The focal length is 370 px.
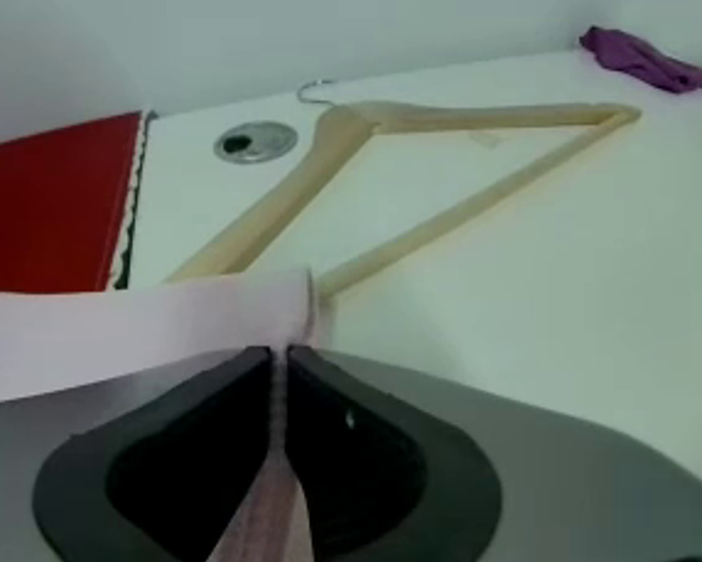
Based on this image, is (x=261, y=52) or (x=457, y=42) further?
(x=457, y=42)

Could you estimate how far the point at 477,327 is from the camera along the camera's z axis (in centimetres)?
16.4

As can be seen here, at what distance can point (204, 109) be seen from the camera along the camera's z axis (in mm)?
310

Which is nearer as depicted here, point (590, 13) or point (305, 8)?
point (305, 8)

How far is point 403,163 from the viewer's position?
9.45 inches

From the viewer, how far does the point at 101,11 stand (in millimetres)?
227

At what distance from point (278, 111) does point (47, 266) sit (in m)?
0.226

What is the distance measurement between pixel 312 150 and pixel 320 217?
2.92 inches

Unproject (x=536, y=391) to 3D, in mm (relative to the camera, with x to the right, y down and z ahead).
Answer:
(72, 45, 146)

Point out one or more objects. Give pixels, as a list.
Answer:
- hanger (457, 160)

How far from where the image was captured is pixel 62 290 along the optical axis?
0.167 meters

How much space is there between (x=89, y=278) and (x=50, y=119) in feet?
0.837

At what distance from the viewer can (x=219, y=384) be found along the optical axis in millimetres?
94

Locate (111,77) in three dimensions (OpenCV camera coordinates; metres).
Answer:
(-0.235, -0.192, 0.276)

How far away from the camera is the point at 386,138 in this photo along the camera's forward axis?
26.0 centimetres

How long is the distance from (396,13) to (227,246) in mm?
330

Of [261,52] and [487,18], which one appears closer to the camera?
[261,52]

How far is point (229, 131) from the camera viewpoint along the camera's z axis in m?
0.276
